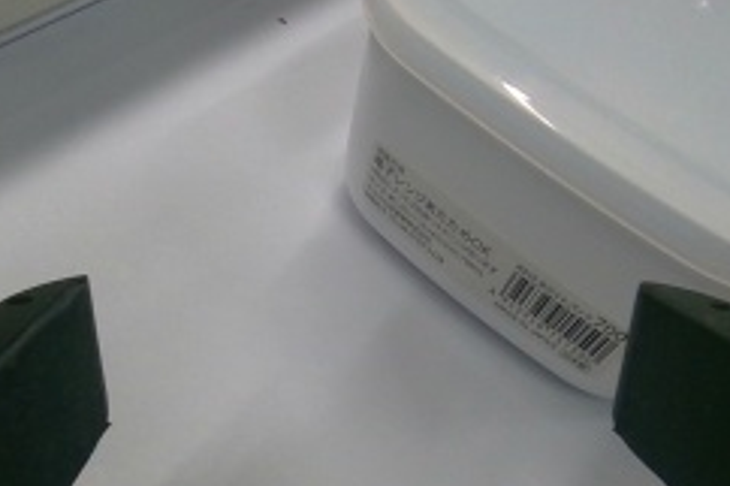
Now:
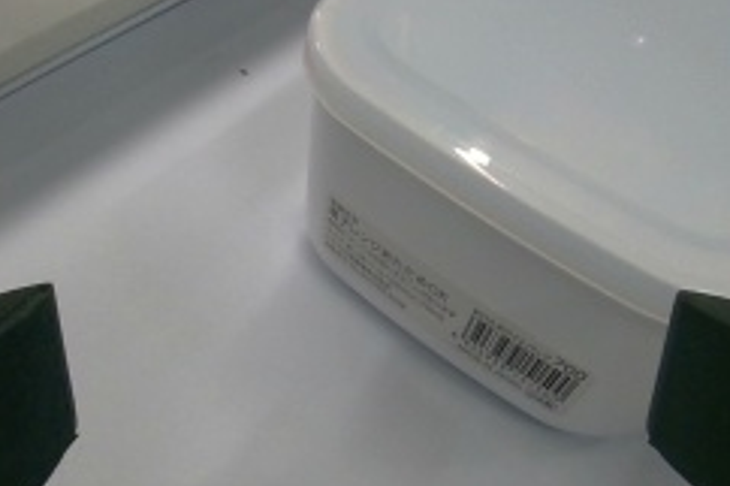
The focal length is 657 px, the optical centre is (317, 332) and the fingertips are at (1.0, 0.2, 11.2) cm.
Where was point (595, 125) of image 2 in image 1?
[659, 83]
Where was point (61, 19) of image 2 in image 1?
out of view
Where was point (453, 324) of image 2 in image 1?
[493, 280]
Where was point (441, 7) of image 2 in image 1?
out of view
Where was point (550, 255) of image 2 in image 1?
[607, 209]
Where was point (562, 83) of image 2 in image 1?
[627, 39]
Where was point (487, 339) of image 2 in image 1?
[526, 297]
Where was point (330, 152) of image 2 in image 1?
[379, 100]
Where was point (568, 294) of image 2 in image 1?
[619, 251]
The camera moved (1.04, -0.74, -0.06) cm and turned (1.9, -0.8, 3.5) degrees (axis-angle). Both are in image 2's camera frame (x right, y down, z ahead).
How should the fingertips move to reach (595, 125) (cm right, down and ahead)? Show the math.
In image 1: (659, 83)
Lens distortion: small
Corrected for the turn = (659, 83) rotated by (-1.9, 0.8, -3.5) degrees = (651, 85)
Disparity in x = 651 − 595 = 56 px
Pixels from centre = 651 − 317 = 334 px
Depth = (focal length × move right − pixels from centre × move ahead) / disparity = (657 × 1.04 − 334 × (-0.06)) / 56 = (683.28 − (-20.04)) / 56 = 703.32 / 56 = 12.6 cm
Right of the camera = (x − centre x) × depth / focal length = (595 − 317) × 12.6 / 657 = 5.3 cm
Down from the camera = (y − centre y) × depth / focal length = (125 − 332) × 12.6 / 657 = -4.0 cm
From the fingertips = (right, down, depth) − fingertips = (5.3, -4.0, 12.6) − (1.0, 0.2, 11.2) = (4.3, -4.2, 1.4) cm
Is that point where the fingertips would close? no
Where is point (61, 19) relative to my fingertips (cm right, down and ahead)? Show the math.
In image 1: out of view, so can't triangulate
Estimated depth ≈ 20.5 cm
Right of the camera = (x − centre x) × depth / focal length = (61 − 317) × 20.5 / 657 = -8.0 cm
Down from the camera = (y − centre y) × depth / focal length = (19 − 332) × 20.5 / 657 = -9.8 cm
From the fingertips = (right, down, depth) − fingertips = (-8.0, -9.8, 20.5) − (1.0, 0.2, 11.2) = (-9.0, -10.0, 9.3) cm
Is that point where the fingertips would close? no
